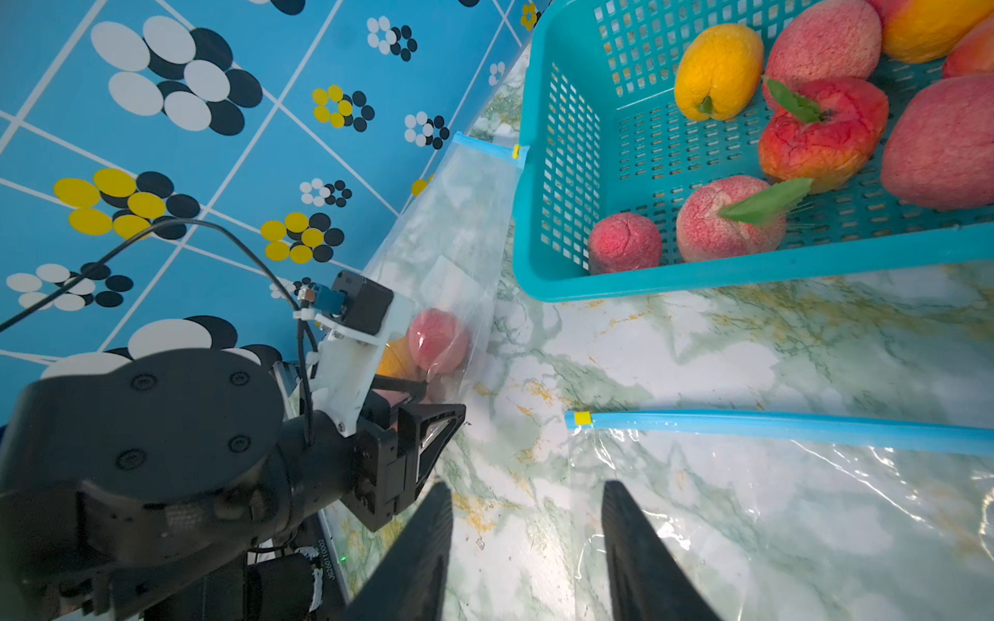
* **the teal basket @ column 619, row 153 offset from fingertips along pointing direction (m):** 0.32
* **pre-approach fingertip alignment for the peach @ column 830, row 42 (m; count right and up as positive):** [0.20, 0.13]
* **the yellow fruit @ column 719, row 72 up/down from approach axis (gripper frame) (m; count up as positive):** 0.12
* **gripper centering move for the teal basket @ column 619, row 153 (m; use signs: + is right and up):** [0.10, 0.06]
* **fingertip-to-yellow fruit @ column 719, row 72 lateral offset (m; positive means right):** 0.15
* **L/R of the pink fruit @ column 626, row 242 w.r.t. gripper:** right
* **tool tip to the yellow fruit @ column 719, row 72 along axis (m):** 0.25
